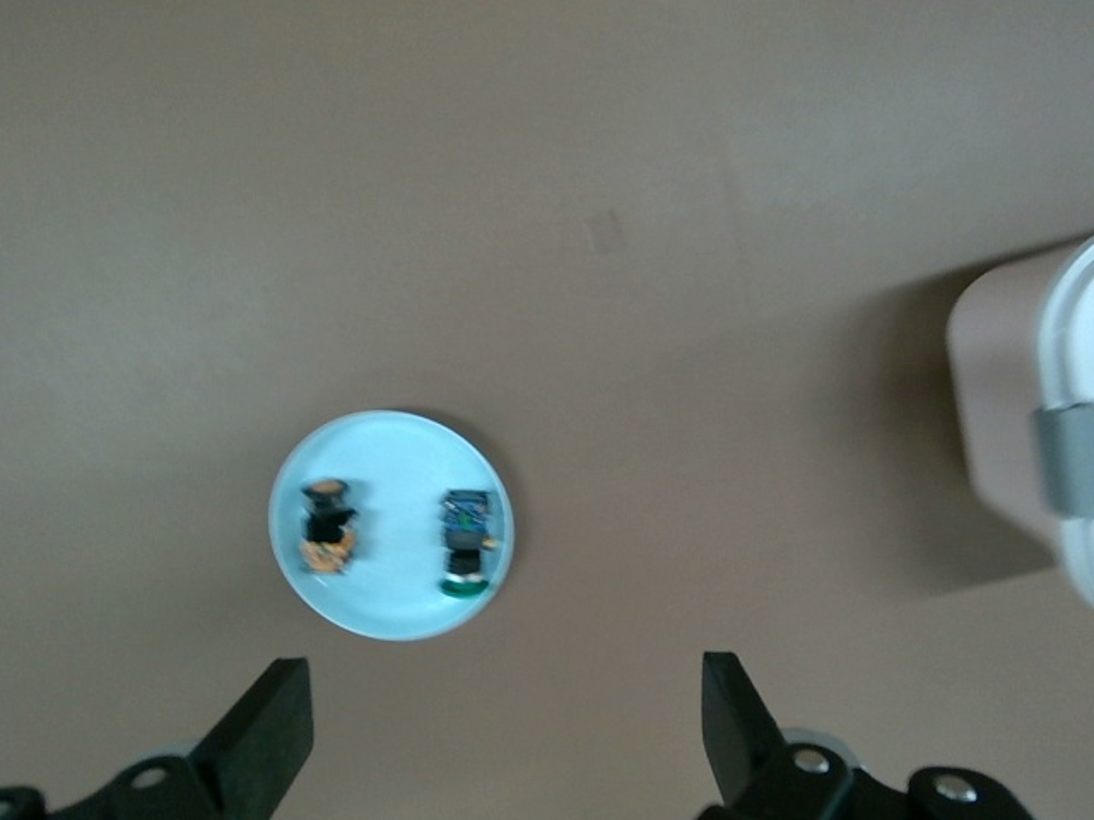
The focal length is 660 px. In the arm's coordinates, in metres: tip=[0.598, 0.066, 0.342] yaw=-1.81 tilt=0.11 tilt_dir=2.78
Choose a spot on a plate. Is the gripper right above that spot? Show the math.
Plate: at (395, 607)
Spot straight below the gripper: (544, 408)
Error right in the picture ≈ -0.124 m
Error up in the picture ≈ -0.160 m
Picture right, in the arm's axes = (cos(yaw), sin(yaw)) = (cos(-1.81), sin(-1.81)) = (-0.237, -0.972)
Picture up, in the arm's axes = (-sin(yaw), cos(yaw)) = (0.972, -0.237)
Move = error right * picture right + error up * picture up = -0.124 * (-0.237, -0.972) + (-0.160) * (0.972, -0.237) = (-0.126, 0.158) m
Target = tip + move = (0.598, 0.066) + (-0.126, 0.158) = (0.472, 0.224) m
Length of the move = sqrt((-0.126)^2 + 0.158^2) = 0.202 m
Lined up (within 0.02 m)? 0.202 >= 0.02, so no
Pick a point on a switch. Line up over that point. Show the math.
Switch: at (329, 525)
Spot straight below the gripper: (544, 408)
Error right in the picture ≈ -0.163 m
Error up in the picture ≈ -0.080 m
Picture right, in the arm's axes = (cos(yaw), sin(yaw)) = (cos(-1.81), sin(-1.81)) = (-0.237, -0.972)
Picture up, in the arm's axes = (-sin(yaw), cos(yaw)) = (0.972, -0.237)
Move = error right * picture right + error up * picture up = -0.163 * (-0.237, -0.972) + (-0.080) * (0.972, -0.237) = (-0.039, 0.177) m
Target = tip + move = (0.598, 0.066) + (-0.039, 0.177) = (0.559, 0.243) m
Length of the move = sqrt((-0.039)^2 + 0.177^2) = 0.181 m
Lined up already (within 0.02 m)? 0.181 >= 0.02, so no
